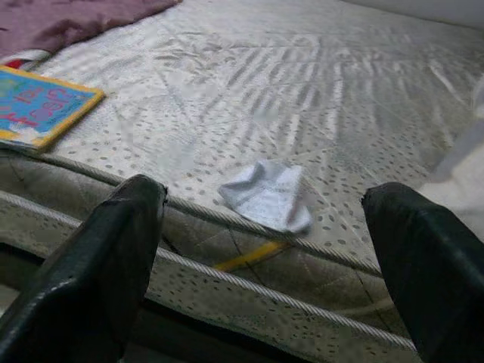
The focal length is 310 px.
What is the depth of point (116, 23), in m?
0.73
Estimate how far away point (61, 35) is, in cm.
60.6
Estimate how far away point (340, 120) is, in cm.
55.2
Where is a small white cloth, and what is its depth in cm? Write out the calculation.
Location: (266, 194)
Edge pixels: (220, 186), (313, 202)
Span in the image = sqrt((313 - 220)**2 + (202 - 186)**2) = 94 px
Real span ~ 11.9 cm
Depth = focal length * real span / span in the image = 310 * 11.9 / 94 = 39.2 cm
